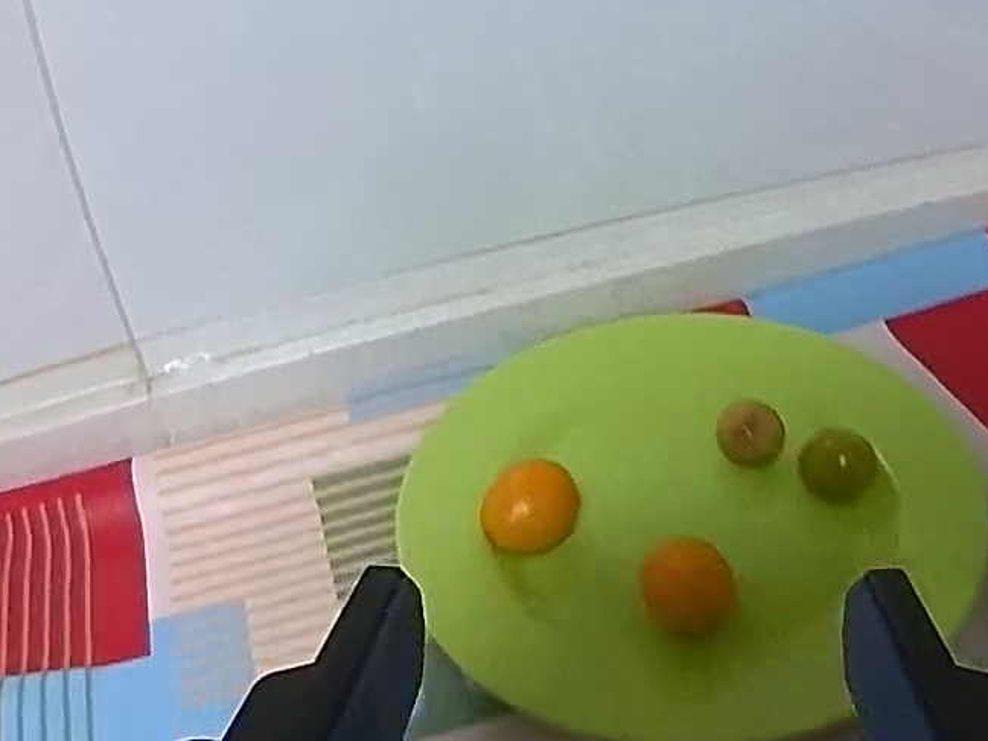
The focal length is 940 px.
- If a claw at its widest opening fit the green plate at pixel column 554, row 632 with no room to spare, could it pick up the small orange fruit at pixel column 530, row 508?
A: yes
B: no
- A: yes
- Which is less likely to get stuck when fed through a small hole, the small orange fruit at pixel column 530, row 508 or the green plate at pixel column 554, row 632?
A: the small orange fruit
B: the green plate
- A: the small orange fruit
